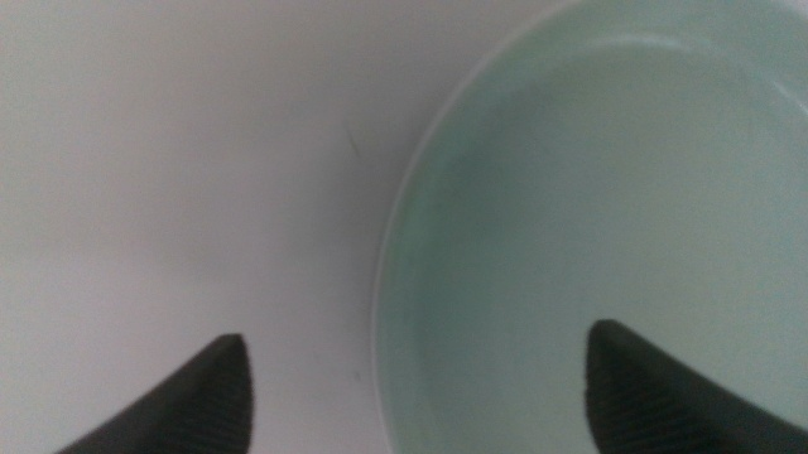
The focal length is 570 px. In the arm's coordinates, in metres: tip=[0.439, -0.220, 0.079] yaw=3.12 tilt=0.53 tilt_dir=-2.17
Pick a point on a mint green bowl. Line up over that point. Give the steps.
Mint green bowl: at (604, 199)
Where the gripper would land: (378, 342)
Offset right in the picture ≈ 0.072 m
Offset up in the picture ≈ 0.039 m
Picture right, in the arm's axes = (cos(yaw), sin(yaw)) = (cos(3.12), sin(3.12)) = (-1.000, 0.022)
Picture up, in the arm's axes = (-sin(yaw), cos(yaw)) = (-0.022, -1.000)
Move = offset right × picture right + offset up × picture up = 0.072 × (-1.000, 0.022) + 0.039 × (-0.022, -1.000) = (-0.073, -0.037) m
Target = tip + move = (0.439, -0.220) + (-0.073, -0.037) = (0.366, -0.257) m
Distance to move = √((-0.073)² + (-0.037)²) = 0.082 m
Already lined up (within 0.02 m)? 0.082 ≥ 0.02, so no
